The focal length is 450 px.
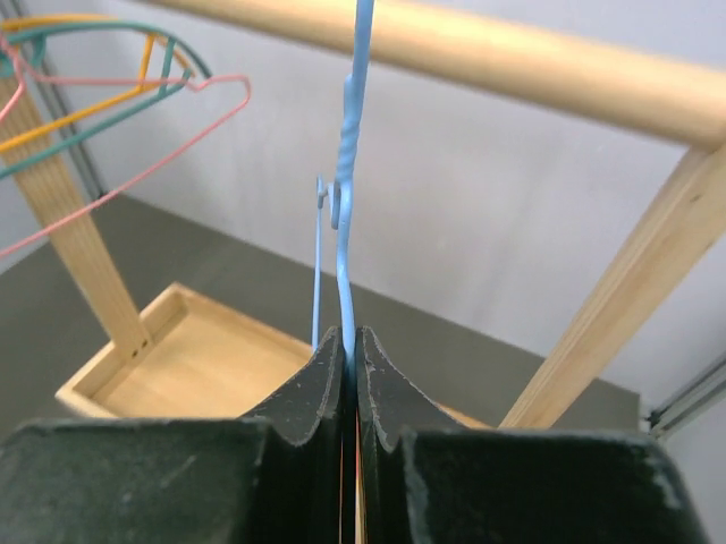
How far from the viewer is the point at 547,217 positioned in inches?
23.07

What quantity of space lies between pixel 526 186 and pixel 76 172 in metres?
0.912

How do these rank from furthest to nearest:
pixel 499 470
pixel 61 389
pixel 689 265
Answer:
1. pixel 61 389
2. pixel 689 265
3. pixel 499 470

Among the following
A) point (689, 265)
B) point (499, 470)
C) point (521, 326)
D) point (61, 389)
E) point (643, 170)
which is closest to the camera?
point (499, 470)

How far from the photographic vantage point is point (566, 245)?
60.1cm

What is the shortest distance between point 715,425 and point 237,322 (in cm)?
71.0

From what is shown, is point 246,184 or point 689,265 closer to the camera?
point 689,265

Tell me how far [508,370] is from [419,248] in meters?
0.251

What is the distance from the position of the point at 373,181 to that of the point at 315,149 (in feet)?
0.336

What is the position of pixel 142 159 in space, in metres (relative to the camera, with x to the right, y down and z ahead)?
(-0.439, -0.232, 0.878)

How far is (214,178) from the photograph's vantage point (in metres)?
0.823

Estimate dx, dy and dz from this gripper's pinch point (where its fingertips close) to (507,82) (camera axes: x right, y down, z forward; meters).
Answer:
(0.063, -0.100, 0.032)

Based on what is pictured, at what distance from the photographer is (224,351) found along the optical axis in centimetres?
72.0

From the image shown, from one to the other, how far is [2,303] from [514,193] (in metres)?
0.855

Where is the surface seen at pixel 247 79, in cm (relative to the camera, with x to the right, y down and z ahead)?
(-16.8, -28.7, 64.6)

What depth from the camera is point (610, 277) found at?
0.238m

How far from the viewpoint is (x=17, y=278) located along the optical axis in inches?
31.50

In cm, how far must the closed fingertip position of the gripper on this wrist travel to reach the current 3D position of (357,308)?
65.4

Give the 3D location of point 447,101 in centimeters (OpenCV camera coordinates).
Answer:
(10.4, -21.4, 54.2)

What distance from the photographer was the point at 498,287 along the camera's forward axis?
0.702m

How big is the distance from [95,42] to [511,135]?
0.680m

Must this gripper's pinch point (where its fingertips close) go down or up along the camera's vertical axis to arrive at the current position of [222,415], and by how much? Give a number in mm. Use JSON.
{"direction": "down", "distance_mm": 184}

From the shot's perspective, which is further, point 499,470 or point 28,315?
point 28,315

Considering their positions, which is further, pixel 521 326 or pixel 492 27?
pixel 521 326

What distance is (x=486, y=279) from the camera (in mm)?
702

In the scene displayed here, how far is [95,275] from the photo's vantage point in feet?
1.816

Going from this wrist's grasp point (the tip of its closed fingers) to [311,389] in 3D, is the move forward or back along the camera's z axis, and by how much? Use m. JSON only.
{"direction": "back", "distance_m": 0.058}
